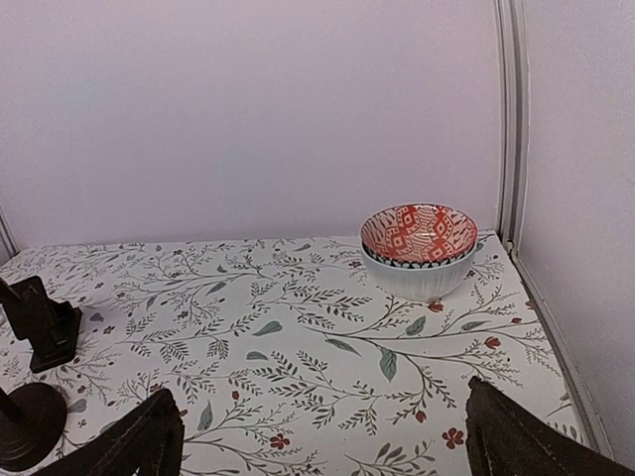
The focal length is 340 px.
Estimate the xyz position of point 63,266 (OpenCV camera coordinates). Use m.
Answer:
(-0.520, 0.061, 0.551)

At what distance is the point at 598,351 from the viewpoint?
0.222 meters

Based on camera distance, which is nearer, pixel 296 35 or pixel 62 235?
pixel 296 35

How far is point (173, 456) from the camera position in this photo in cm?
8.3

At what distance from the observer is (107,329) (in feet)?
1.185

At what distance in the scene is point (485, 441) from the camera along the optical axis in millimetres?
79

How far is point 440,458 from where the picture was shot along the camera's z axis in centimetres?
18.7

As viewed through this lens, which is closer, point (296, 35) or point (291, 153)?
point (296, 35)

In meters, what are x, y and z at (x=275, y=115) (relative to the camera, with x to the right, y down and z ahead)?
(-0.061, -0.170, 0.455)

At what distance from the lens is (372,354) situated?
28.7 cm

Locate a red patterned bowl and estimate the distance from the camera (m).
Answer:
(418, 238), 0.376 m

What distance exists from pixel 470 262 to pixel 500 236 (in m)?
0.216

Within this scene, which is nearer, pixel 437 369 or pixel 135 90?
pixel 437 369

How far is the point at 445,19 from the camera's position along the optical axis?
35.5cm

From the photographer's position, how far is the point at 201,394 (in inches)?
10.54

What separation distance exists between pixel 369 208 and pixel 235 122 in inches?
9.26

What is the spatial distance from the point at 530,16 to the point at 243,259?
50.4cm

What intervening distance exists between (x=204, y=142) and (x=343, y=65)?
0.238 meters
